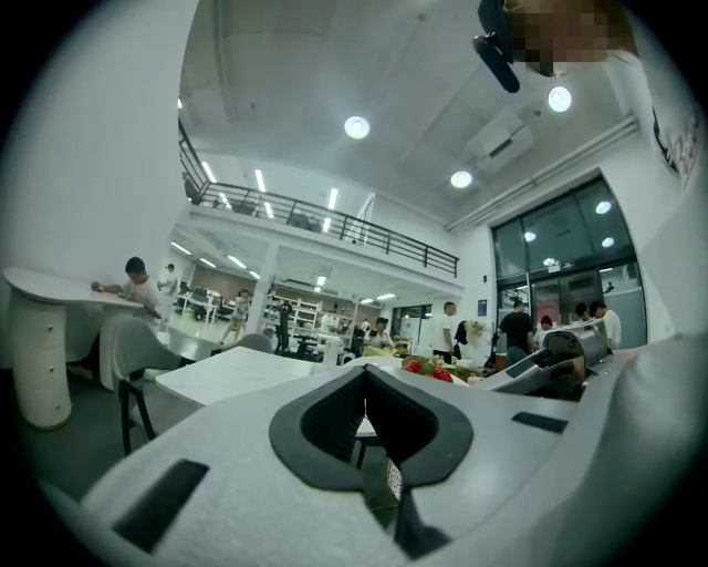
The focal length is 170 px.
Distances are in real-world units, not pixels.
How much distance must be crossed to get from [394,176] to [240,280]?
7019 mm

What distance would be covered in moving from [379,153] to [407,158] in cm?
83.1

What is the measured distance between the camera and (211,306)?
5.06 meters

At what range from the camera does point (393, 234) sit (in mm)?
4619

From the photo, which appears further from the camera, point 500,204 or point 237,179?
point 237,179

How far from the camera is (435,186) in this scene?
4908mm

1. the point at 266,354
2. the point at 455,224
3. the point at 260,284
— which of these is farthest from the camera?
the point at 455,224

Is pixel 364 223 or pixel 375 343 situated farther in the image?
pixel 364 223

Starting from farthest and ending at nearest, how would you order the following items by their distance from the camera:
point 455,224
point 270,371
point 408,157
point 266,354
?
point 455,224
point 408,157
point 266,354
point 270,371

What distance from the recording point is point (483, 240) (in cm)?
446.4

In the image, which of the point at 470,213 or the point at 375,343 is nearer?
the point at 375,343

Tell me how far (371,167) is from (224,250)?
17.478 ft

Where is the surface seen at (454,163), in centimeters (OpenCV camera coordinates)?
(275.0, -356.5, 391.2)

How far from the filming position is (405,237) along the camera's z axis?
15.269 feet

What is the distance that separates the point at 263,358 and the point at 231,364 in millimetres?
248

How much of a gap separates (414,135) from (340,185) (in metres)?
3.05

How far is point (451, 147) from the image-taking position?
3.48 meters

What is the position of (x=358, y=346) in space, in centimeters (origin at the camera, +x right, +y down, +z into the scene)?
(-2.8, 131.6, 346.2)

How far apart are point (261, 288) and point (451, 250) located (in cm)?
593.5

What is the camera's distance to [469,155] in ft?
11.50

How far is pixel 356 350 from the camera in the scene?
3484 mm

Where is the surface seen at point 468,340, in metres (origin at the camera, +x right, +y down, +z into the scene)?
(3.021, 1.565, 4.094)

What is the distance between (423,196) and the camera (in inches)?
206.14
